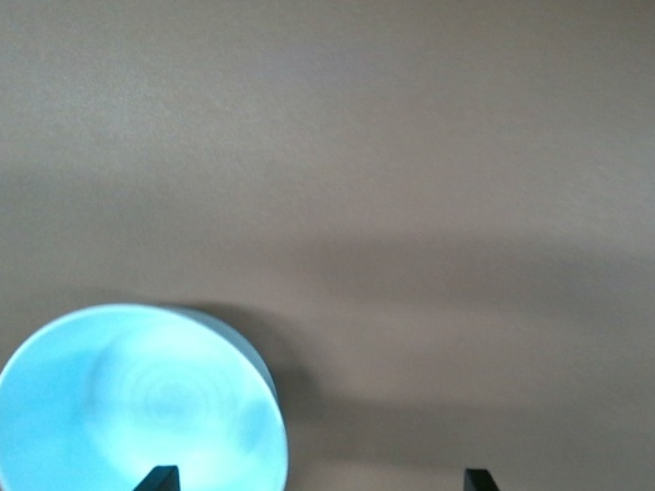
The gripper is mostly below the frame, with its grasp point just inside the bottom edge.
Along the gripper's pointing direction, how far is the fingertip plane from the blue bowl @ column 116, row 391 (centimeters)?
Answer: 6.6 centimeters
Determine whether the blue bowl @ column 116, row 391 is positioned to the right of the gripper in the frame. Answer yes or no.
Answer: no
